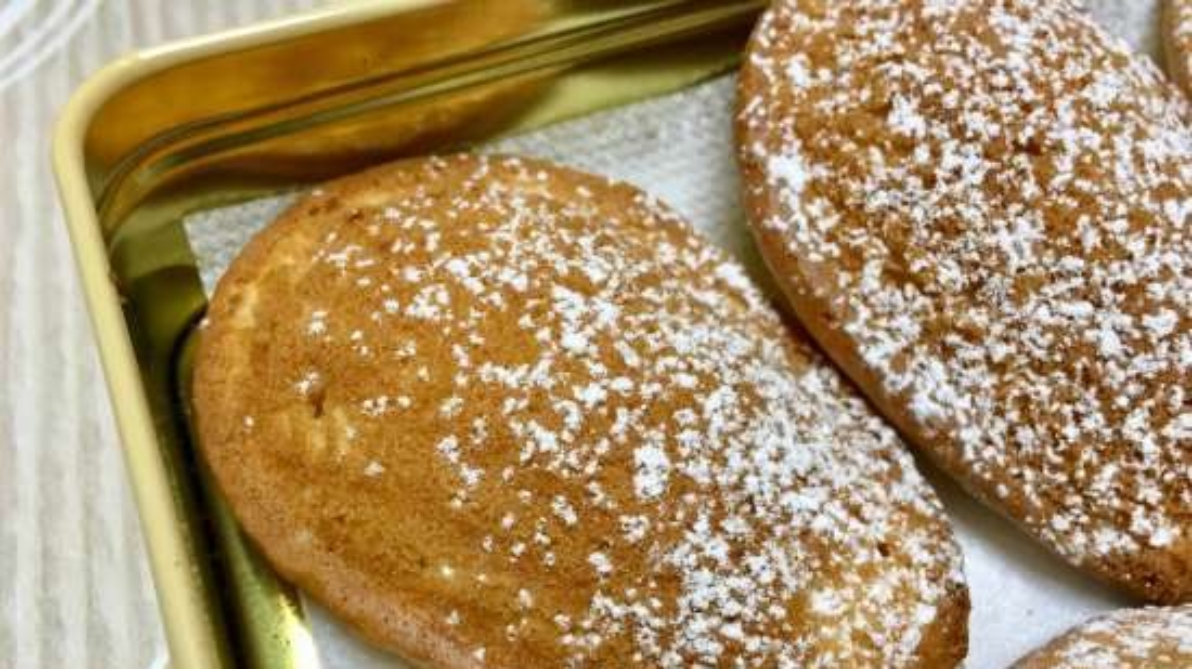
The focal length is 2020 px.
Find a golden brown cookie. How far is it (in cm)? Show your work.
Location: (560, 436)
Opposite edges: (215, 306), (963, 592)
Span in pixels = √((963 − 215)² + (592 − 306)²) = 801 px
Physical span ≈ 8.5 cm
Depth = focal length × physical span / span in pixels = 2020 × 8.5 / 801 = 21.4 cm
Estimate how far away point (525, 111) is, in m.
0.249
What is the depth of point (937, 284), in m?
0.228
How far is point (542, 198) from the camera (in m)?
0.232
